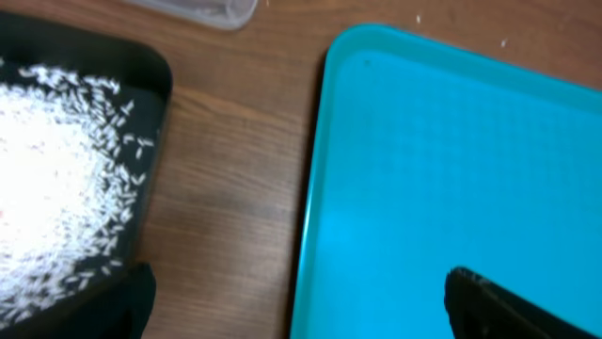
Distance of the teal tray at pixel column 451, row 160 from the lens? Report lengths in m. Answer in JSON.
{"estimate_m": 0.255}
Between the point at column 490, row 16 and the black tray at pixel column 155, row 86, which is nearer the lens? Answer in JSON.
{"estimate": "black tray at pixel column 155, row 86"}
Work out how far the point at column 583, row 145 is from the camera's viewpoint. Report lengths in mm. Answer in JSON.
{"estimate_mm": 296}
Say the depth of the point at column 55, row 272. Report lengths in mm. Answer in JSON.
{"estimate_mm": 170}
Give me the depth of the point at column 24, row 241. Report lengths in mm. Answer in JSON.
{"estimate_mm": 170}
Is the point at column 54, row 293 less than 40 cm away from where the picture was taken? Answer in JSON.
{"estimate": true}
